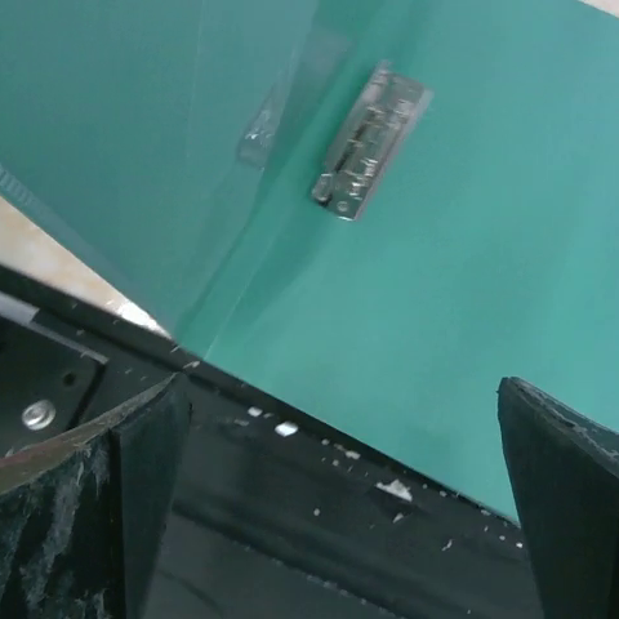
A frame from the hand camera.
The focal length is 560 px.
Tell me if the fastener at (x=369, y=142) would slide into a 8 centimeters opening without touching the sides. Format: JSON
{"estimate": true}
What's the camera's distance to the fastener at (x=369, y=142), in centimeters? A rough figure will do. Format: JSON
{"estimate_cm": 32}
